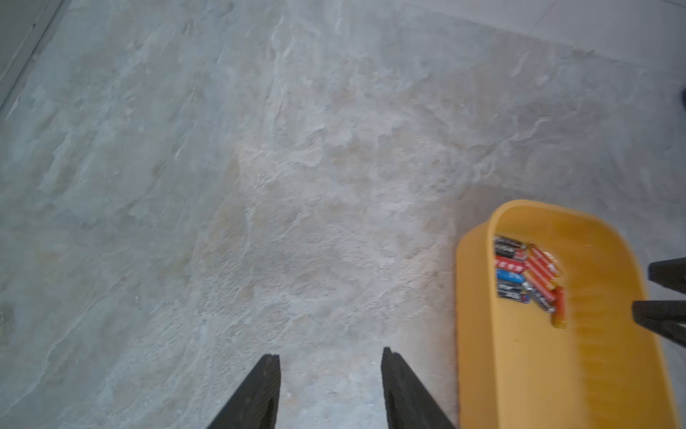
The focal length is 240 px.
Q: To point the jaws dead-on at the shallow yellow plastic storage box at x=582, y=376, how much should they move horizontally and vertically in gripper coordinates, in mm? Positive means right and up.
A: 259, -159
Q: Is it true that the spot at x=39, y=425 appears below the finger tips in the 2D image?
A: yes
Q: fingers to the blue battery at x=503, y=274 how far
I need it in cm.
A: 25.2
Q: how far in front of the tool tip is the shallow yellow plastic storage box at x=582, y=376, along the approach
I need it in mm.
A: 93
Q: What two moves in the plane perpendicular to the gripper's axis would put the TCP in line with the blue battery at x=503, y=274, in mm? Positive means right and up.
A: 186, -80
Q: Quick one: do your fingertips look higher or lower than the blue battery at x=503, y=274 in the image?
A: lower
